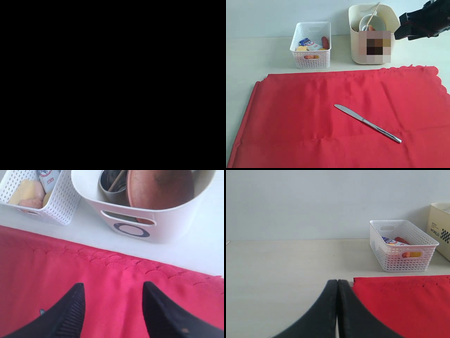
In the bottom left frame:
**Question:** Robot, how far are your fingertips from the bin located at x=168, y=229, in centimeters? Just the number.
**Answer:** 15.0

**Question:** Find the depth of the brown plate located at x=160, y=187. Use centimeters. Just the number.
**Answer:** 27.7

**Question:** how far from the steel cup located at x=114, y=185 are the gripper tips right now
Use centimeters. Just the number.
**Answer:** 21.9

